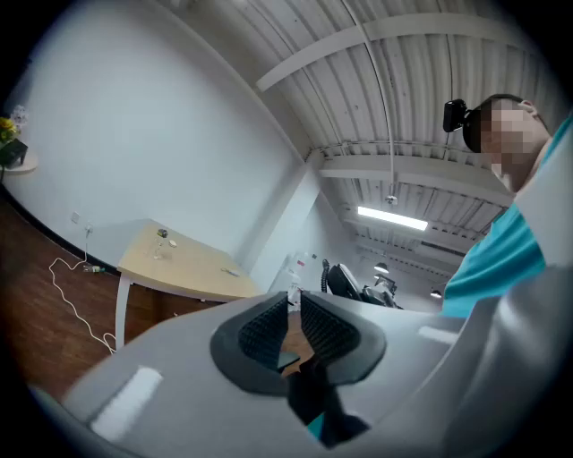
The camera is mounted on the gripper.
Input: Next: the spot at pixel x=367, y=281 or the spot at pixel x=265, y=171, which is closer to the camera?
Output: the spot at pixel x=265, y=171
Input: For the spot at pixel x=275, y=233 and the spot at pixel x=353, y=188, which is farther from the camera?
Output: the spot at pixel x=353, y=188
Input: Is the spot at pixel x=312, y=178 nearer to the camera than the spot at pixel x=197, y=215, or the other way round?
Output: the spot at pixel x=197, y=215
